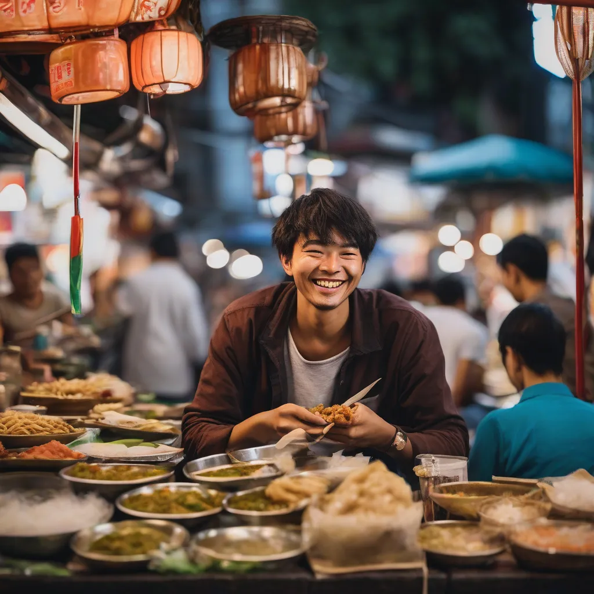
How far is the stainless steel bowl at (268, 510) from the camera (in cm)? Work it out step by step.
Opposite edges: (223, 504), (307, 504)
Actual size ≈ 30.2 cm
Size in the image = 307 - 223 = 84 px
Focal length ≈ 740 px
Distance from the camera = focal length * actual size / size in the image = 740 * 30.2 / 84 = 266.0 cm
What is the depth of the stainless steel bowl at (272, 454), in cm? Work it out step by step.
Opposite edges: (226, 455), (308, 449)
Actual size ≈ 37.6 cm
Size in the image = sqrt((308 - 226)^2 + (455 - 449)^2) = 82 px
Distance from the camera = focal length * actual size / size in the image = 740 * 37.6 / 82 = 339.3 cm
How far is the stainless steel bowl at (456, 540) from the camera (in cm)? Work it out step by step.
Opposite edges: (419, 543), (504, 542)
Actual size ≈ 28.4 cm
Size in the image = sqrt((504 - 419)^2 + (543 - 542)^2) = 85 px
Distance from the camera = focal length * actual size / size in the image = 740 * 28.4 / 85 = 247.2 cm
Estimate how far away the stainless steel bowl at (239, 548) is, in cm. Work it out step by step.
Opposite edges: (189, 548), (302, 543)
Actual size ≈ 38.8 cm
Size in the image = sqrt((302 - 189)^2 + (548 - 543)^2) = 113 px
Distance from the camera = focal length * actual size / size in the image = 740 * 38.8 / 113 = 254.1 cm
